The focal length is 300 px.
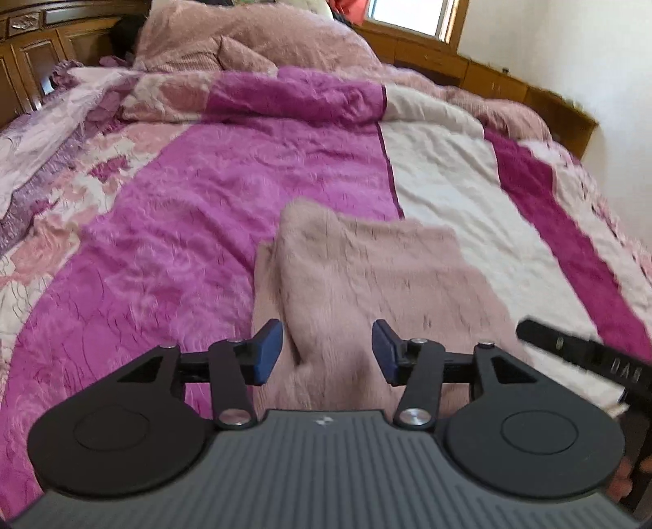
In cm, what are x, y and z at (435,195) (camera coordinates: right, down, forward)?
(18.2, -10.0, 48.5)

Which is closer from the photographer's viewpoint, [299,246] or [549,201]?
[299,246]

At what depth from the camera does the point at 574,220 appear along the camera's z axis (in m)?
0.53

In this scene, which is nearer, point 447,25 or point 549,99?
point 549,99

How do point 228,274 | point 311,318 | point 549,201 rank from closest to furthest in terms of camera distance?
point 311,318 → point 228,274 → point 549,201

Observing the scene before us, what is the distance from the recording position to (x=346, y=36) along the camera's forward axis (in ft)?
3.41

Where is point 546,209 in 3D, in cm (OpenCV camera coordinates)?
(48.3, -10.0, 53.8)

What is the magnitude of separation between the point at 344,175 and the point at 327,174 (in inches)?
1.26

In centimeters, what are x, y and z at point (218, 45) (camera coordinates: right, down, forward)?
(-30.8, -59.9, 67.8)

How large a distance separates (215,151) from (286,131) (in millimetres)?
151

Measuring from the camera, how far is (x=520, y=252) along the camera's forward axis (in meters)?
0.41

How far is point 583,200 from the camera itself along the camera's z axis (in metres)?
0.62

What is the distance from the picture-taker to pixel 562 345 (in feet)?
0.47

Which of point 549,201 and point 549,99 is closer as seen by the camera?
point 549,201

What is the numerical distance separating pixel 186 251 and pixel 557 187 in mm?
805

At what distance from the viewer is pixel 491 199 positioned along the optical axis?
51.3 cm

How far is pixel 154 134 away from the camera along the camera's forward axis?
0.52 m

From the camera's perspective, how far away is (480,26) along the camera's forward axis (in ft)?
6.53

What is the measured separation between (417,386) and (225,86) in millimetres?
656

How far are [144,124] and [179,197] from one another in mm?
356

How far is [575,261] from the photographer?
1.324ft

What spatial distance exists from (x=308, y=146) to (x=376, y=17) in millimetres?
2559

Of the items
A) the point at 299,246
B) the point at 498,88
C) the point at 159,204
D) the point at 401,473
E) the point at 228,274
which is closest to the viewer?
the point at 401,473
